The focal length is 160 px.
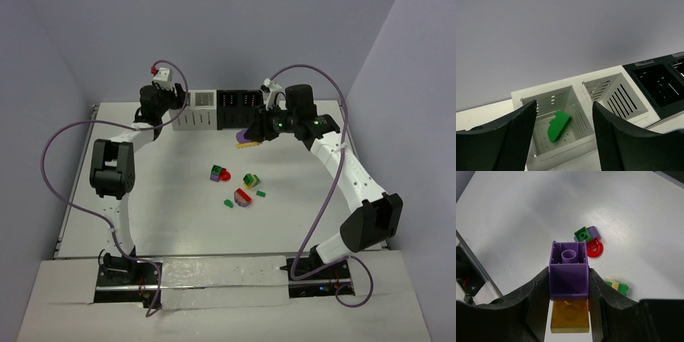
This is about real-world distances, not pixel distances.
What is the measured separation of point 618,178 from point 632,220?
0.385ft

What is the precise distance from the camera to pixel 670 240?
1.121 ft

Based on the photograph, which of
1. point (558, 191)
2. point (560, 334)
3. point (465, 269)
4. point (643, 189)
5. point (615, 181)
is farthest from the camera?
point (465, 269)

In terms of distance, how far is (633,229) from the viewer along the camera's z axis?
0.375m

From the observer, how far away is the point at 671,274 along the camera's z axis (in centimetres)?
33.7

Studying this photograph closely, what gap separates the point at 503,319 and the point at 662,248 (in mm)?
371

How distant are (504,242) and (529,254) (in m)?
0.109

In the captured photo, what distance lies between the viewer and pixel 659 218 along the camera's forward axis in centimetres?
35.3

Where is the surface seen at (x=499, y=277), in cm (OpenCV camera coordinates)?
(-22.5, 6.8, 53.3)

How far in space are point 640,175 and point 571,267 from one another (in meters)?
0.359

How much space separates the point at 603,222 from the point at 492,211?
39.8 centimetres

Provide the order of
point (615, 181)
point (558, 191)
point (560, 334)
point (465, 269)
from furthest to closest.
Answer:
point (465, 269), point (558, 191), point (560, 334), point (615, 181)

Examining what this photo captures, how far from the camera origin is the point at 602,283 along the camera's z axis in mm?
102

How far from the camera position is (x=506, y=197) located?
1.805 feet

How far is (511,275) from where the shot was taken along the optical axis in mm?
515

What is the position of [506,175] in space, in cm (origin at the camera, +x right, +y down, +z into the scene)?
(-22.2, -28.2, 56.0)

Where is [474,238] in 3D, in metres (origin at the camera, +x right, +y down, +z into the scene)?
(-0.348, -0.065, 0.600)

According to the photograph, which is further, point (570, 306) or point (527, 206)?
point (527, 206)

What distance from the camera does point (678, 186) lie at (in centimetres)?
34.3

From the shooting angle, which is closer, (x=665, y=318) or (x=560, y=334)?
(x=665, y=318)

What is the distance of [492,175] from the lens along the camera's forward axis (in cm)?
58.8

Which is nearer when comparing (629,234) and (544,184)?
(629,234)
